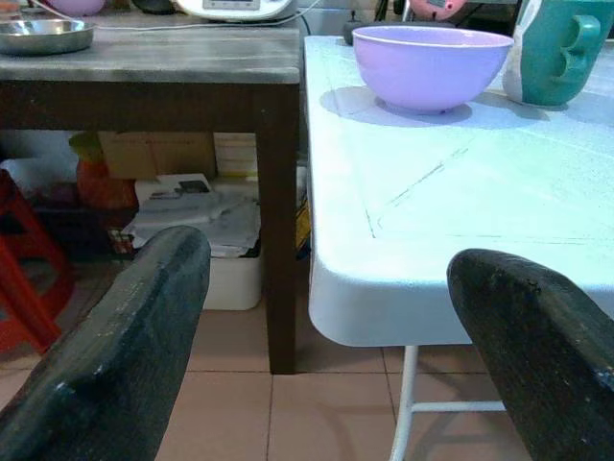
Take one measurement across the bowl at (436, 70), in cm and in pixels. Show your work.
Physical size ≈ 11.9 cm
Endpoints: (358, 66), (496, 74)
Apparent size = √((496 − 358)² + (74 − 66)²) = 138 px
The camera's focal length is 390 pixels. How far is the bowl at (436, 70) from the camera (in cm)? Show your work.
Distance from the camera = focal length × physical size ÷ apparent size = 390 × 11.9 ÷ 138 = 33.6 cm
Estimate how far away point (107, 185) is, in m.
1.15
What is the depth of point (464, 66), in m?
0.30
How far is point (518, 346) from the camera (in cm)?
7.5
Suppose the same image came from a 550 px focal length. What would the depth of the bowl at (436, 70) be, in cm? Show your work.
Distance from the camera = focal length × physical size ÷ apparent size = 550 × 11.9 ÷ 138 = 47.4 cm
